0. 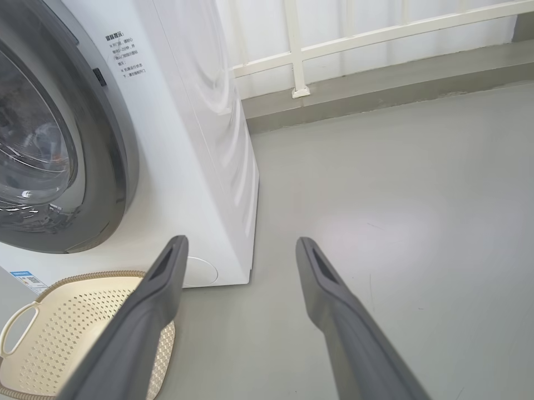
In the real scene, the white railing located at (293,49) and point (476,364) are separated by 97.7 centimeters, point to point.
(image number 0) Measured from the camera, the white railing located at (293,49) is 97.3 centimeters away.
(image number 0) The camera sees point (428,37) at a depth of 106.2 centimeters.
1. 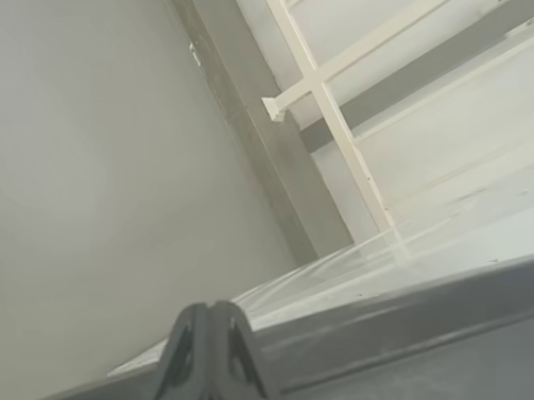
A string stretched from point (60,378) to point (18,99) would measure 43.4 centimeters.
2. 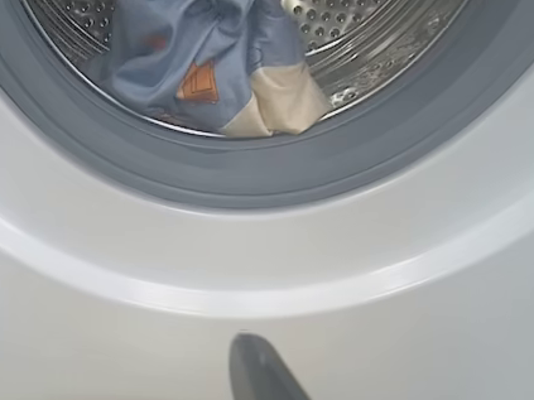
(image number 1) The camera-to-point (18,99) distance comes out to 78.8 centimeters.
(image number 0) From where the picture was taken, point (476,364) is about 37.6 centimeters away.
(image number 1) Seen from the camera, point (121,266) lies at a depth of 80.3 centimeters.
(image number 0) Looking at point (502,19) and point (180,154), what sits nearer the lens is point (180,154).
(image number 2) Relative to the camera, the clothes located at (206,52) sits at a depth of 39.5 centimeters.
